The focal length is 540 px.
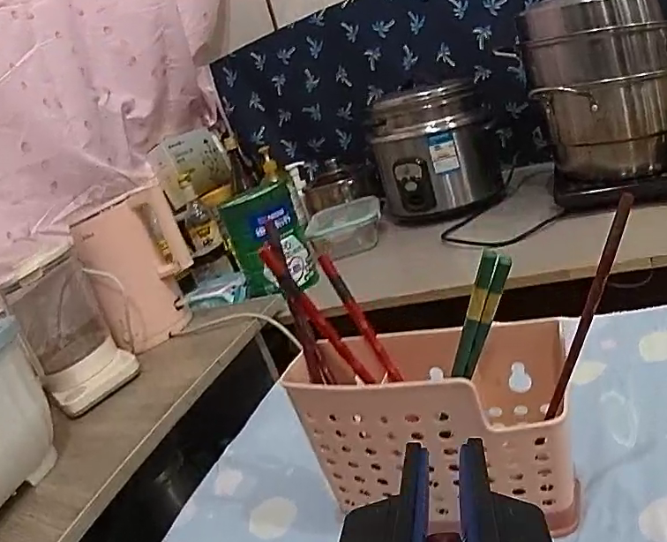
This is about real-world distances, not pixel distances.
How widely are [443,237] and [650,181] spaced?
0.37m

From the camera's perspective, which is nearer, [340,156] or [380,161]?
[380,161]

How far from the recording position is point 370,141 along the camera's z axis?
3.531ft

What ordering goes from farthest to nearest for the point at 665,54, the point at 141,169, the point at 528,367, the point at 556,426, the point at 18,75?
the point at 141,169
the point at 18,75
the point at 665,54
the point at 528,367
the point at 556,426

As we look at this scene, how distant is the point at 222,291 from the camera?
0.98 metres

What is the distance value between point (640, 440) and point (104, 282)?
0.77 metres

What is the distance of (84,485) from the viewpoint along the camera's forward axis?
53.1 cm

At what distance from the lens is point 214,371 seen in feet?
2.34

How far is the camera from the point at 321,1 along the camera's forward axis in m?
1.34

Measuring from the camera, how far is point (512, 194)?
109.0 centimetres

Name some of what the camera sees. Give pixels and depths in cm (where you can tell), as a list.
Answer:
- pink perforated caddy (433, 439)
- rice cooker (433, 156): 99.7 cm
- steel steamer pot (605, 86): 74.8 cm

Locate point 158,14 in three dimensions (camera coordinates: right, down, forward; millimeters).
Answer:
(-447, -617, 1180)

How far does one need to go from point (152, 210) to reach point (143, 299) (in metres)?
0.14

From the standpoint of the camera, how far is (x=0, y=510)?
536 millimetres

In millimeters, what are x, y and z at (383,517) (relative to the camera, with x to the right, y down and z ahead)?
(8, 44, 91)

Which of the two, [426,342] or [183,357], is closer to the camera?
[426,342]

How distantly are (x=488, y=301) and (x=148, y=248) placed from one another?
27.70 inches

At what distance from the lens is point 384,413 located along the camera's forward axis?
1.092 feet
